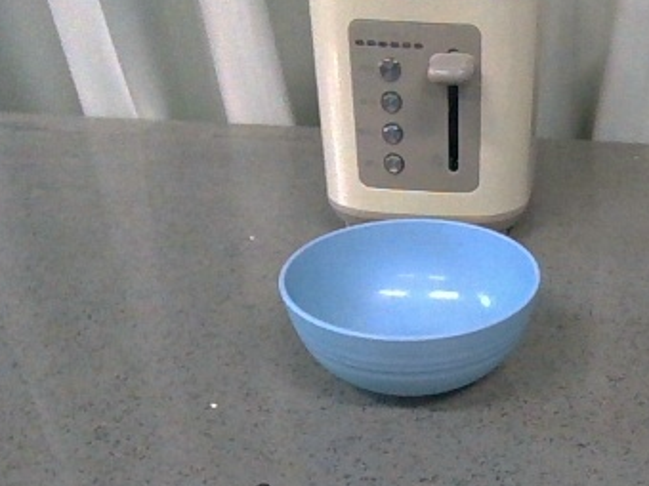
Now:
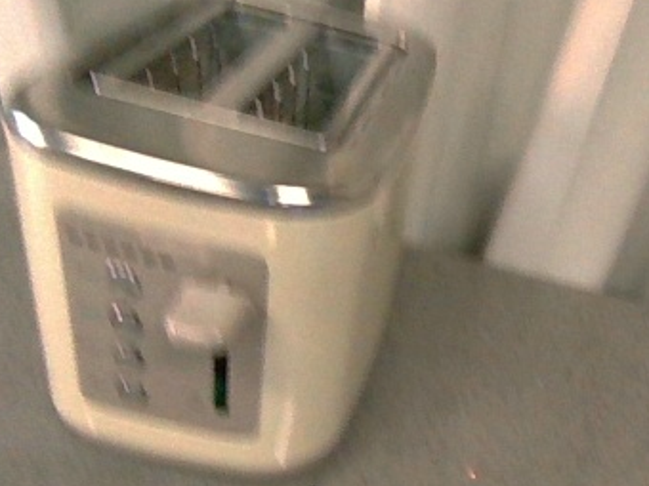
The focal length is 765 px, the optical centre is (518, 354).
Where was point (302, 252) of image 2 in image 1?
[501, 19]
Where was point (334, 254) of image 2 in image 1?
[519, 22]
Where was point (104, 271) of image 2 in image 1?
[377, 63]
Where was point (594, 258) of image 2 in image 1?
out of view
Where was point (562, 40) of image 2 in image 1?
out of view
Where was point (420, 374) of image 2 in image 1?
[569, 191]
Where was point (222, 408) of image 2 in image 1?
[453, 160]
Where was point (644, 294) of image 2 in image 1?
out of view
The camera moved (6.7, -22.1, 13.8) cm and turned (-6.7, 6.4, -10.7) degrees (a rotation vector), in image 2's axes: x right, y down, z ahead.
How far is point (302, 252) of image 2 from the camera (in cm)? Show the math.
Match in image 1: (501, 19)
Lens distortion: small
Corrected for the turn = (501, 19) rotated by (6.7, -6.4, 10.7) degrees = (487, -101)
Disparity in y = -101 − 252 = -353 px
Pixels from centre = -101 − 354 = -455 px
Depth = (focal length × move down − pixels from centre × move ahead) ÷ disparity = (765 × (-22.1) − (-455) × 13.8) ÷ (-353) = (-16906.5 − (-6279)) ÷ (-353) = -10627.5 ÷ (-353) = 30.1 cm
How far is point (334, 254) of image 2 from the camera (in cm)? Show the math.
Match in image 1: (519, 22)
Lens distortion: small
Corrected for the turn = (519, 22) rotated by (6.7, -6.4, 10.7) degrees = (505, -92)
Disparity in y = -92 − 254 = -346 px
Pixels from centre = -92 − 354 = -446 px
Depth = (focal length × move down − pixels from centre × move ahead) ÷ disparity = (765 × (-22.1) − (-446) × 13.8) ÷ (-346) = (-16906.5 − (-6154.8)) ÷ (-346) = -10751.7 ÷ (-346) = 31.1 cm
